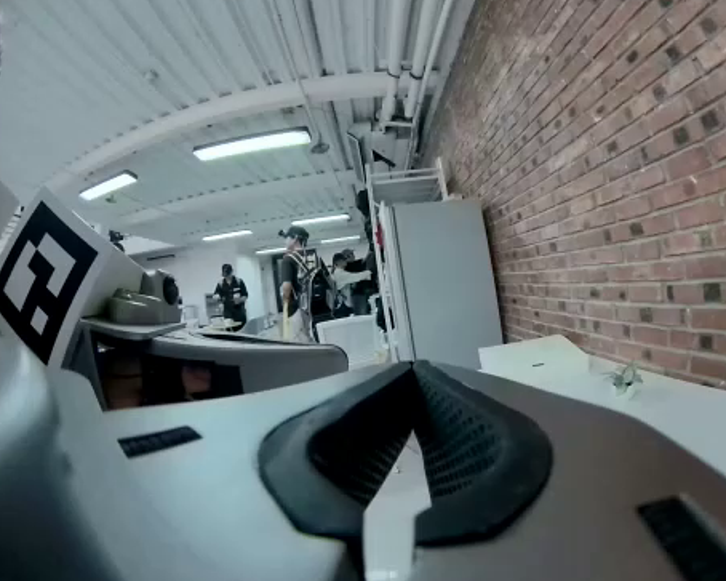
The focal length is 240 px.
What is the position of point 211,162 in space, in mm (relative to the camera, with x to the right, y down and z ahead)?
(-2133, -1611, 2839)

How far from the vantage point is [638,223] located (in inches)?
13.89

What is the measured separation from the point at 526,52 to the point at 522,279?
3.333 feet

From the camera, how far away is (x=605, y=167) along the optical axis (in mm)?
405

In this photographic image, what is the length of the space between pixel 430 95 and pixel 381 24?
29.92 inches

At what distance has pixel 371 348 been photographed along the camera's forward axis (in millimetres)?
1783

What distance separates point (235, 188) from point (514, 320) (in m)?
4.149

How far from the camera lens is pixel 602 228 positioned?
48.2cm

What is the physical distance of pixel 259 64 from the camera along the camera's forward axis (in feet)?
4.690

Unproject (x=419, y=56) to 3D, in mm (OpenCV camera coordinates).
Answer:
(292, -1457, 1057)

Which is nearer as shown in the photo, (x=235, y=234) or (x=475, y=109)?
(x=475, y=109)

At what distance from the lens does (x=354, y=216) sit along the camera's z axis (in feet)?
11.304

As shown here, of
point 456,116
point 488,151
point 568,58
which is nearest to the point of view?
point 568,58

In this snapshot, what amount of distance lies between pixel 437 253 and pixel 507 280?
0.417 m

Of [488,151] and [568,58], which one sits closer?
[568,58]

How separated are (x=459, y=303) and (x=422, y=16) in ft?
5.312

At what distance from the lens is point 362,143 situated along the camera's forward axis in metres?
2.277

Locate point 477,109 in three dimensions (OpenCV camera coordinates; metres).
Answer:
(0.618, -1.015, 1.016)

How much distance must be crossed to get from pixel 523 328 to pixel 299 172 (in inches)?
138.45

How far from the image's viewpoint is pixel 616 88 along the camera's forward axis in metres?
0.264

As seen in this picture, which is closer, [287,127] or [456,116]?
[456,116]

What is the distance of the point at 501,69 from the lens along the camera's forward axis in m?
0.693

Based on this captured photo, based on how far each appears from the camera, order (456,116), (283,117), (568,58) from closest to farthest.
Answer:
(568,58), (456,116), (283,117)
